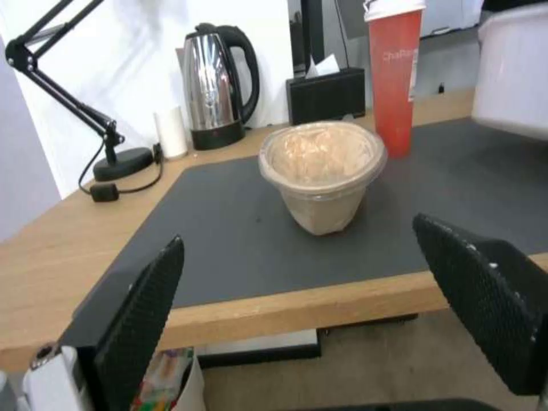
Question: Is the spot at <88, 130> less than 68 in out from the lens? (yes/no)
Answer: Yes

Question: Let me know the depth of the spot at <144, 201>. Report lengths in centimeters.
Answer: 52.9 cm

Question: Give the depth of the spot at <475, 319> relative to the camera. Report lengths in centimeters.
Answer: 8.8 cm

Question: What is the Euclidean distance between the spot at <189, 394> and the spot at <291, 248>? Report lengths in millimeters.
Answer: 933 mm

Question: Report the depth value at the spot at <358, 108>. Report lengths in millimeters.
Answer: 761 mm

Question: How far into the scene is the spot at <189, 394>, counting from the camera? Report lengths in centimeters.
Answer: 104.7 cm

